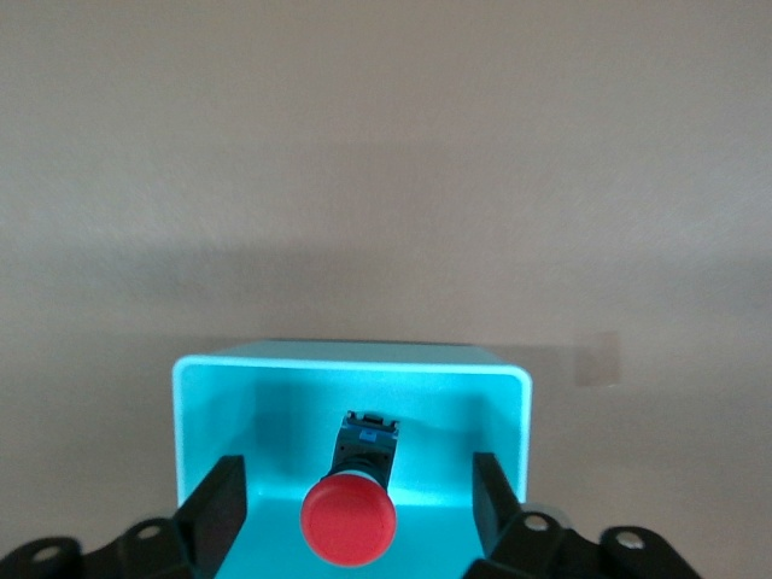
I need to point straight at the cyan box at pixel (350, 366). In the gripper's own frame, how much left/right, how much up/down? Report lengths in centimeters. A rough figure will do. Left by 1 cm, up by 3 cm.
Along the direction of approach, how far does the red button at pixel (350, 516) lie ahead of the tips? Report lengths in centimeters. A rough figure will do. Approximately 2 cm.
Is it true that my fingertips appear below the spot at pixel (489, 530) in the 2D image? No.
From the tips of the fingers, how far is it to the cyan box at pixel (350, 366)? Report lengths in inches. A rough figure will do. Approximately 2 in.
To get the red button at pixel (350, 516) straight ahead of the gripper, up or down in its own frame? Down.
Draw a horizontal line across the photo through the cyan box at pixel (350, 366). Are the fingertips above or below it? Below.
